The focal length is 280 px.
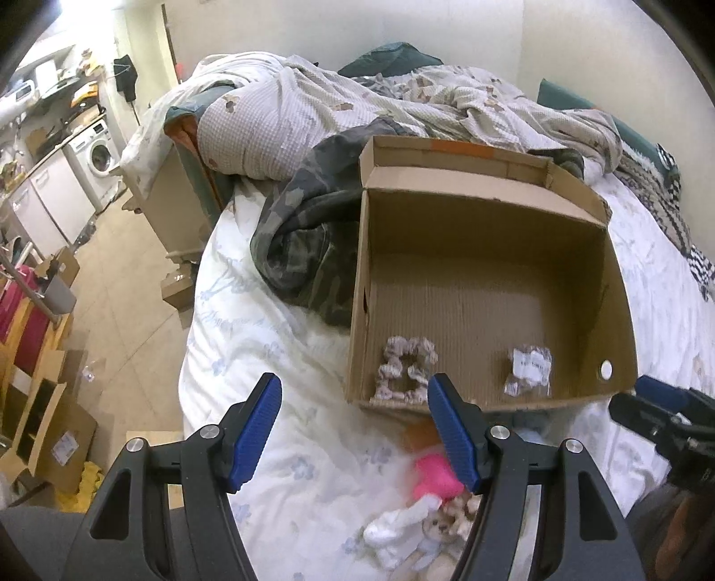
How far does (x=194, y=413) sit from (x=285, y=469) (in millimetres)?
115

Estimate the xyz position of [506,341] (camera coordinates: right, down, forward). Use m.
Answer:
(0.168, 0.042, 0.270)

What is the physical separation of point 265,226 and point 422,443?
0.284 m

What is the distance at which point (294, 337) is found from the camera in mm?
288

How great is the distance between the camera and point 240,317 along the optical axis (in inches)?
12.24

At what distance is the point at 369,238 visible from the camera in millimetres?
290

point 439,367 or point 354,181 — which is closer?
point 439,367

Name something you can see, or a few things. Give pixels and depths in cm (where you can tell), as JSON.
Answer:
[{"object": "cardboard box", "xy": [618, 287]}, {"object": "bed", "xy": [277, 358], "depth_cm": 27.5}, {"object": "scrunchie", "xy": [407, 373], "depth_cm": 25.9}]

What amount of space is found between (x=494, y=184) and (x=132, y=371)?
1234 millimetres

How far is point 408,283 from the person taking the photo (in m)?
0.306

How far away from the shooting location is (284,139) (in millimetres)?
394

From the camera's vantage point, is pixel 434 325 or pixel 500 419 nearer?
pixel 500 419

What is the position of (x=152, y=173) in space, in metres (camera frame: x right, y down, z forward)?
(-0.537, -0.347, 0.524)

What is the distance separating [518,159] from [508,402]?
348 millimetres

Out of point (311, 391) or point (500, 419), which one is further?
point (311, 391)

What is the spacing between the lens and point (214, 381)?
0.266 metres

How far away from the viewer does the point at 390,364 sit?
261 millimetres

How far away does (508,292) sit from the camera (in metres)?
0.293
